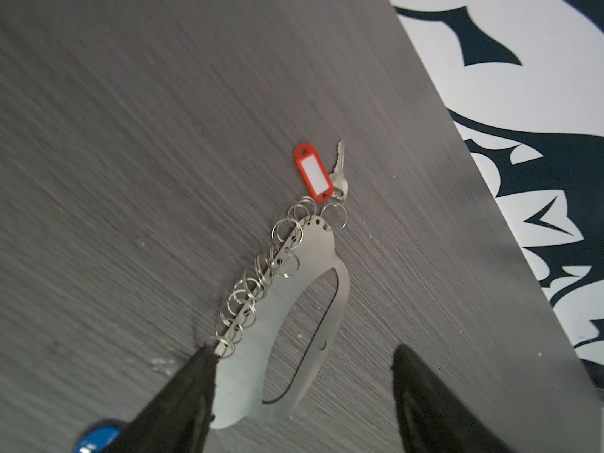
To avoid the silver key, the gripper should sidestep left.
The move from the red key tag at (306, 156) to the silver key at (336, 176) in camera left/right, up/down and forward/back is 3cm to the right, 1cm down and 2cm forward.
